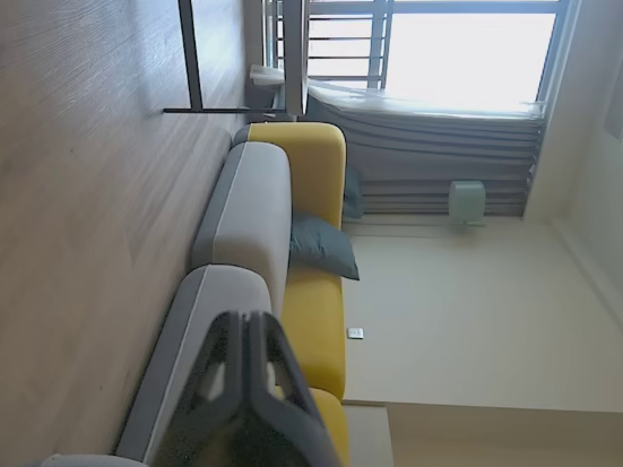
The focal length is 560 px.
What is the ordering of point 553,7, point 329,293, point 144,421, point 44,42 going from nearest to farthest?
point 44,42, point 144,421, point 329,293, point 553,7

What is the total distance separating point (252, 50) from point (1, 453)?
127.36 inches

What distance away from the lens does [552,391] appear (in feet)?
9.049

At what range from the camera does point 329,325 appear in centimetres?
254.2

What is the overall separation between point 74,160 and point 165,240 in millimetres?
701

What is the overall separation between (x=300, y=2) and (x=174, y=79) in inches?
29.39

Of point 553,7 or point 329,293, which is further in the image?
point 553,7

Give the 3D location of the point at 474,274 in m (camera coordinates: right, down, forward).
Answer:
(1.011, 0.258, 3.589)

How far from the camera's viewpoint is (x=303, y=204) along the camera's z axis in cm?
314.0

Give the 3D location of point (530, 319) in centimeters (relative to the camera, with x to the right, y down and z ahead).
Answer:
(122.6, 48.8, 322.3)

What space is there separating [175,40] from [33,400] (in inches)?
52.88

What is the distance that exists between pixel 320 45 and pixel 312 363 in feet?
7.858

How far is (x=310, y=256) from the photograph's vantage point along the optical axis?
285.3 centimetres

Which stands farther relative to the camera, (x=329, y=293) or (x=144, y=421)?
(x=329, y=293)

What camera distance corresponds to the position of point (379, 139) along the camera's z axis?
3940 mm

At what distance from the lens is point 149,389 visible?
1421 millimetres

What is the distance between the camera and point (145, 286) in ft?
5.140

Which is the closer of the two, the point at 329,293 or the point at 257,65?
the point at 329,293

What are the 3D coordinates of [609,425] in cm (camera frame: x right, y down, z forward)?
(141.1, 91.8, 269.9)

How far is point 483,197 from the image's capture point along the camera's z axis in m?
4.012

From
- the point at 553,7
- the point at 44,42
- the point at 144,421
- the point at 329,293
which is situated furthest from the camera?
the point at 553,7

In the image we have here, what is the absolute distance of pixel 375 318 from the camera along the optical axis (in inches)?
122.69

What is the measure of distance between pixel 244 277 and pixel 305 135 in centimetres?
137.3
